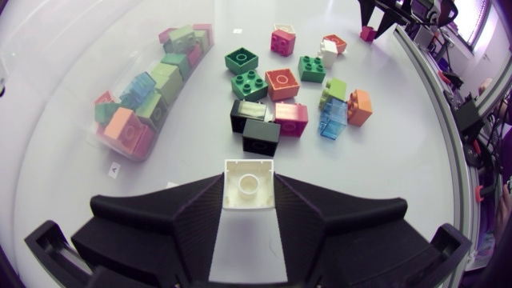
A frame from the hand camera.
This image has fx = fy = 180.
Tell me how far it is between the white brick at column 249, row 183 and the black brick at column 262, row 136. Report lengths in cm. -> Estimated: 5.0 centimeters.
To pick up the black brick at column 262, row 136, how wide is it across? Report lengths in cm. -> Around 3.0 centimeters across.
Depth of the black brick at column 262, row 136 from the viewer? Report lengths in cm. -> I'd say 15.3 centimeters.
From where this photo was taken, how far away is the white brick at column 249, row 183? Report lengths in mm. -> About 114 millimeters from the camera.
